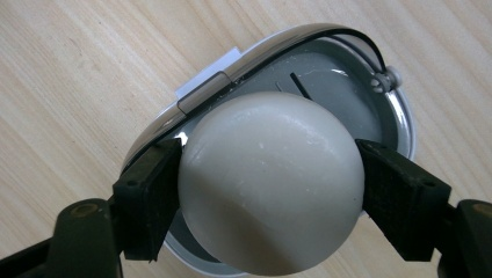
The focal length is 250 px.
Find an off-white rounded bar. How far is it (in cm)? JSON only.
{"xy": [269, 185], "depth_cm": 7.8}
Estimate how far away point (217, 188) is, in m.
0.080
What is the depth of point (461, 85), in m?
0.146
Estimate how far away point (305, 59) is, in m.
0.121
